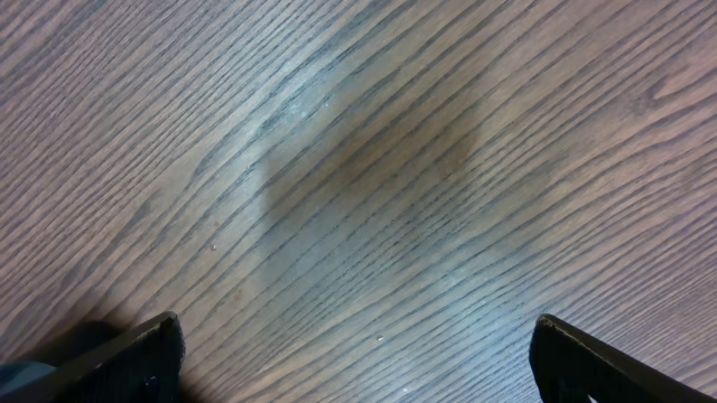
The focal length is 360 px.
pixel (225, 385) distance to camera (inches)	9
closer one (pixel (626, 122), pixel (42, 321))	pixel (626, 122)
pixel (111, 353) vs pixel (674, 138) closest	pixel (111, 353)
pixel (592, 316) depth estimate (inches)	8
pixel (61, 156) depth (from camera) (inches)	7
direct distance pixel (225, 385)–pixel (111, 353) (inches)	7
